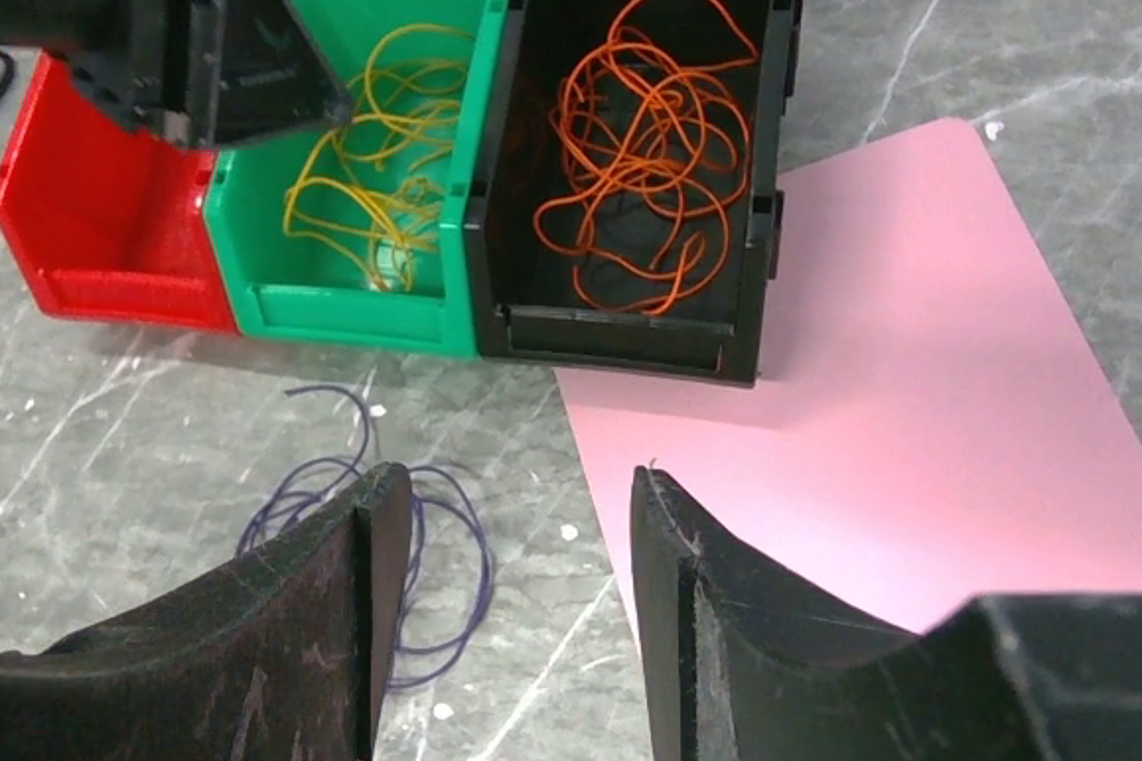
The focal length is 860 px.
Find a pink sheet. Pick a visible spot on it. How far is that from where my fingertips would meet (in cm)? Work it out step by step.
Where the fingertips would meet: pixel (519, 490), depth ≈ 14.9 cm
Pink sheet: pixel (904, 365), depth ≈ 36.9 cm
Forward = object depth - fingertip depth = 36.9 - 14.9 = 22.0 cm
Right of the fingertips ≈ 15.8 cm
Down from the fingertips ≈ -2.6 cm
Distance = sqrt(forward^2 + right^2 + down^2) = sqrt(22.0^2 + 15.8^2 + (-2.6)^2) = 27.2 cm
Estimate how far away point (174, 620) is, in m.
0.081
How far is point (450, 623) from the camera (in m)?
0.382
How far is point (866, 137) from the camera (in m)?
0.401
